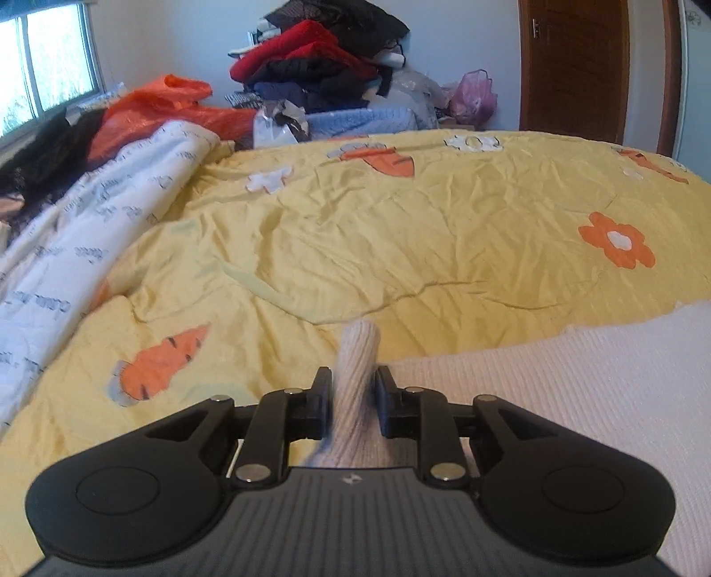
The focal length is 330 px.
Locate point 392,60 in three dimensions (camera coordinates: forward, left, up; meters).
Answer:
(1.426, -0.215, 1.237)

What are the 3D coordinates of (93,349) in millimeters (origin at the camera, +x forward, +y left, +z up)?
(223, 225, -48)

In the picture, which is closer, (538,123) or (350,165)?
(350,165)

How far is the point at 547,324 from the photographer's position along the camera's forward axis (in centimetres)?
20.6

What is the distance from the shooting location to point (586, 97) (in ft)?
5.20

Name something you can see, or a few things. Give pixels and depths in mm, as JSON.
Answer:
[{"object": "orange bag", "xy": [150, 111], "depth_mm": 609}, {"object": "pink bag", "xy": [473, 95], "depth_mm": 1576}, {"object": "white ribbed knit garment", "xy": [555, 391], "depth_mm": 153}, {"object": "white printed blanket", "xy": [89, 231], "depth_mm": 291}, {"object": "yellow quilt", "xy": [400, 231], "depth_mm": 307}, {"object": "wooden door", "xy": [573, 66], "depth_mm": 1467}]

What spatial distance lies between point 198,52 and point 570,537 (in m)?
2.71

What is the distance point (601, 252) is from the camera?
0.849 ft

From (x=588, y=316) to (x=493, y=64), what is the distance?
7.348 feet

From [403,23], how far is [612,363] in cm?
225.1

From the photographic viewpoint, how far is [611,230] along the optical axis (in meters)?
0.28

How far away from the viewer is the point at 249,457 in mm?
65

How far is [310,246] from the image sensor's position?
11.71 inches

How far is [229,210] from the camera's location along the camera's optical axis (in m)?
0.34

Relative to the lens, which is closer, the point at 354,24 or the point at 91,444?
the point at 91,444

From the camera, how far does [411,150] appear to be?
481 mm

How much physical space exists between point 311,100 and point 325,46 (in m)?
0.29

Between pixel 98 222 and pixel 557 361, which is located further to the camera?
pixel 98 222
